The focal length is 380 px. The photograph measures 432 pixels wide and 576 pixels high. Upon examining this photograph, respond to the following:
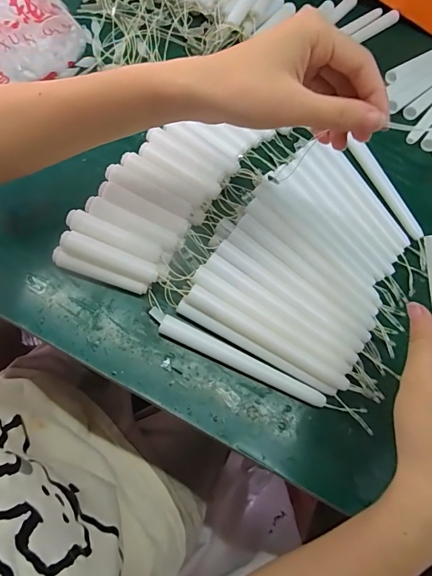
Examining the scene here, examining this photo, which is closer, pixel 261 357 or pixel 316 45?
pixel 316 45

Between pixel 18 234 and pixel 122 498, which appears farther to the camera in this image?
pixel 122 498

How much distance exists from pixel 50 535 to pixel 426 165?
507 mm

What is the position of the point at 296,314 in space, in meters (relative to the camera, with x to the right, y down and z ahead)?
(0.068, 0.022, 0.341)

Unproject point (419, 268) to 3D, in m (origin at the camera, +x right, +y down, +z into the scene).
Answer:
(0.198, -0.020, 0.392)

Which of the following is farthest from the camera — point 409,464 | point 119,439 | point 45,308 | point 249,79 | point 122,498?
point 119,439

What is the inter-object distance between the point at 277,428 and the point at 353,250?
0.183 m

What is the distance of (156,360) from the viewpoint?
0.330m

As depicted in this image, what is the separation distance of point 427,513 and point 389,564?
37mm

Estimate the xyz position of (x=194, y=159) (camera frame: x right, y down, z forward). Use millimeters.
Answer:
(-23, -131, 380)

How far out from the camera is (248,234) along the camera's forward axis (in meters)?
0.357

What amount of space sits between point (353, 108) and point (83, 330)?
265mm

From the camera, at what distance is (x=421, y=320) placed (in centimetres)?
27.0

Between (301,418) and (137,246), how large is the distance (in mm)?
202

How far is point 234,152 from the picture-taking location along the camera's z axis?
1.316ft

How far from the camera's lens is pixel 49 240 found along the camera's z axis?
360 mm

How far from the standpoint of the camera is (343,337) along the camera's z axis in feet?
1.122

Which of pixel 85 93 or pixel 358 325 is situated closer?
pixel 85 93

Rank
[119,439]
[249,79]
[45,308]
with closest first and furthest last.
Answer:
1. [249,79]
2. [45,308]
3. [119,439]

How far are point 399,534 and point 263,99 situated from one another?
25.8cm

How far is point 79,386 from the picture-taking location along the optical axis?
0.567 m

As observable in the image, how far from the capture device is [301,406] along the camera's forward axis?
333 millimetres

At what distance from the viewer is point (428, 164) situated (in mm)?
450
